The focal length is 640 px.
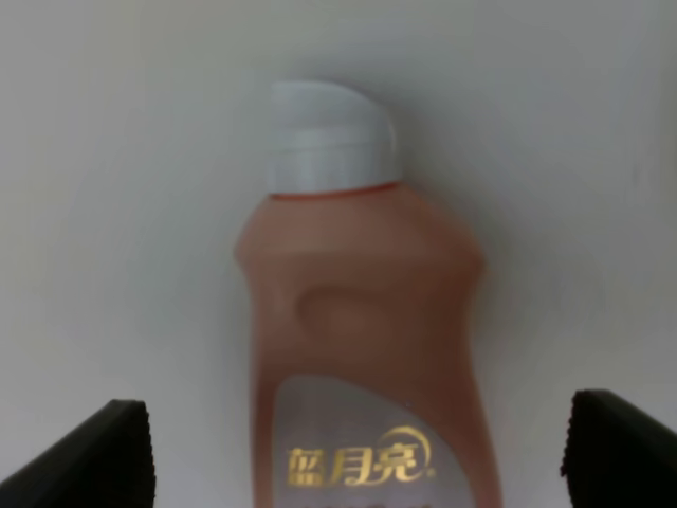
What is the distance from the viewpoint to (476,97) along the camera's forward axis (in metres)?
0.17

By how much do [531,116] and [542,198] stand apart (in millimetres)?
22

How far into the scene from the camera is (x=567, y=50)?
16.5 centimetres

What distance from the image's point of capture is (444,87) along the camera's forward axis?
0.553 feet

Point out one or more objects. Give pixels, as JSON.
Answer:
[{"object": "pink bottle", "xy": [361, 319]}]

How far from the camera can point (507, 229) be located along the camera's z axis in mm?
175

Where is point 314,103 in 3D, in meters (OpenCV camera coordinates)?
(-0.005, -0.037, 0.161)

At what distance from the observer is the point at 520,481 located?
190 mm

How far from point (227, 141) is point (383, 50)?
4.7 cm

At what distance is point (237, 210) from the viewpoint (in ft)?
0.58

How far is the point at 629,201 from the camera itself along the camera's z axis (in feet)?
0.56

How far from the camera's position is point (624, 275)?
0.18 meters

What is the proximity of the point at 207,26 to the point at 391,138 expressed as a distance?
56 mm

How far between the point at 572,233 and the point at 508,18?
59 mm

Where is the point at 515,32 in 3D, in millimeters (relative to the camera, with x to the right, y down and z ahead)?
(46, -56, 165)
